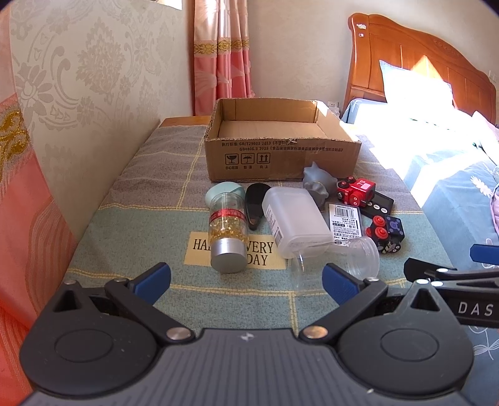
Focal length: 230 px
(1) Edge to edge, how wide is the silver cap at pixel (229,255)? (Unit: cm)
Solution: 3.7 centimetres
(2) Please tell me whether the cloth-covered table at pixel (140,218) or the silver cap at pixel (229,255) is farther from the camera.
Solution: the cloth-covered table
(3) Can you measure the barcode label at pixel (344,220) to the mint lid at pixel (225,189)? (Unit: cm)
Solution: 17.6 centimetres
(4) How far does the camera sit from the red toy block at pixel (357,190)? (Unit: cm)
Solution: 32.4 centimetres
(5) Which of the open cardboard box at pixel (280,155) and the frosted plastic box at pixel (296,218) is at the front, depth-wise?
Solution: the frosted plastic box
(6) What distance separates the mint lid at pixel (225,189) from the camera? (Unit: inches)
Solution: 13.2 inches
